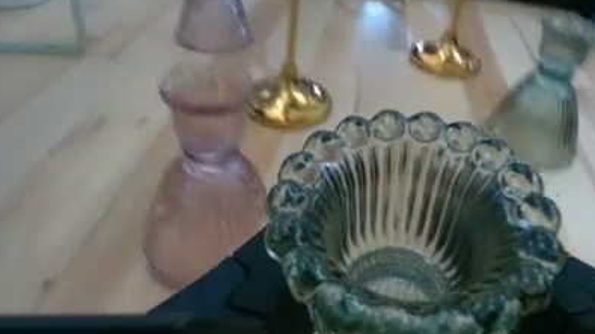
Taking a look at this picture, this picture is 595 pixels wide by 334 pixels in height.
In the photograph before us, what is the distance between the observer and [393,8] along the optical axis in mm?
595

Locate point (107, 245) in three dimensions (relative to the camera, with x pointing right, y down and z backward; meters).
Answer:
(-0.097, 0.040, -0.262)

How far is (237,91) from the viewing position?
21.8 centimetres

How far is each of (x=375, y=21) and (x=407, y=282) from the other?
0.496 meters

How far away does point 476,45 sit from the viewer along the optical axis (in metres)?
0.521

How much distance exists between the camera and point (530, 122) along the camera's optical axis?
0.341 metres

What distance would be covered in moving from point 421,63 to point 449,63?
0.027m

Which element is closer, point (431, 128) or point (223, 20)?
point (431, 128)

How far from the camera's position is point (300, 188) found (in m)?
0.084

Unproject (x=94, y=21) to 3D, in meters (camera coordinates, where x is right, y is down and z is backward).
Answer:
(-0.196, -0.141, -0.482)

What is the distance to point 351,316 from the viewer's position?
2.68 inches

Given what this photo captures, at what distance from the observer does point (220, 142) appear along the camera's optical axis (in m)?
0.215

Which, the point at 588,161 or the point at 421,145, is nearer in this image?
the point at 421,145

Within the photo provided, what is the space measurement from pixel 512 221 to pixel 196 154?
167 mm

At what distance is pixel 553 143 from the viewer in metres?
0.339

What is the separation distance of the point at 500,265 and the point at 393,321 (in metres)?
0.021

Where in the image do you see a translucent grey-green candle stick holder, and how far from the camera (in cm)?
(414,221), 9.5 cm
